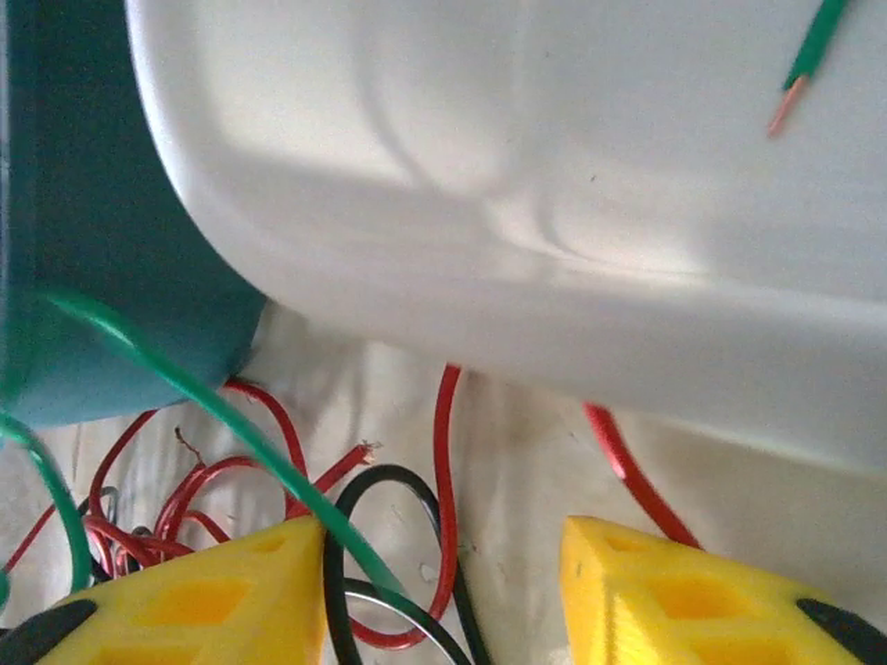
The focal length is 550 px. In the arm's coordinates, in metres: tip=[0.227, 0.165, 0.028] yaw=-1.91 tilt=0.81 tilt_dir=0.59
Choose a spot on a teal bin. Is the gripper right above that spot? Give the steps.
Teal bin: pixel (97, 225)
Spot straight below the gripper: (513, 514)
Offset right in the image ≈ -0.075 m
Offset up in the image ≈ 0.060 m
Image right, in the arm's axes = (cos(yaw), sin(yaw)) = (cos(-1.91), sin(-1.91)) = (-0.333, -0.943)
Image up, in the arm's axes = (-sin(yaw), cos(yaw)) = (0.943, -0.333)
Move = offset right × image right + offset up × image up = -0.075 × (-0.333, -0.943) + 0.060 × (0.943, -0.333) = (0.082, 0.051) m
Target = tip + move = (0.227, 0.165) + (0.082, 0.051) = (0.309, 0.216) m
Distance to move = √(0.082² + 0.051²) = 0.097 m
Lined up (within 0.02 m)? 0.097 ≥ 0.02, so no
